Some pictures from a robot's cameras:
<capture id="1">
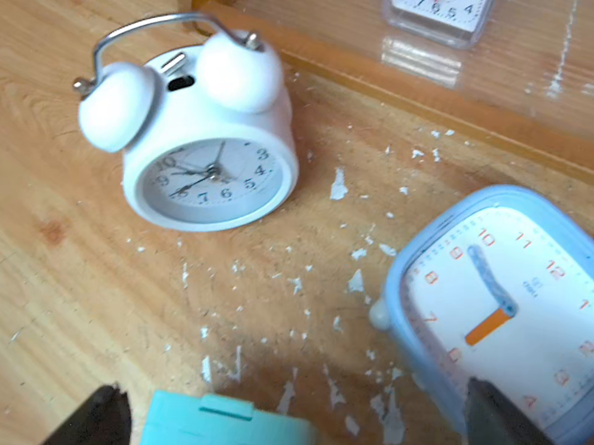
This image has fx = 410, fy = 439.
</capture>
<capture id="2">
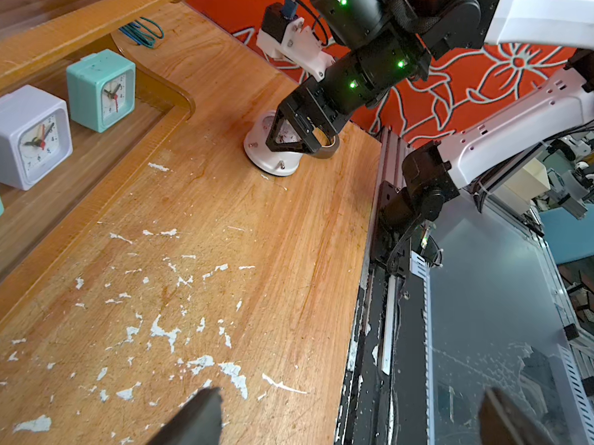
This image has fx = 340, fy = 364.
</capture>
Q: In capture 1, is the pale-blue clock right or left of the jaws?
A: Right.
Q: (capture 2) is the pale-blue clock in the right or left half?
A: Left.
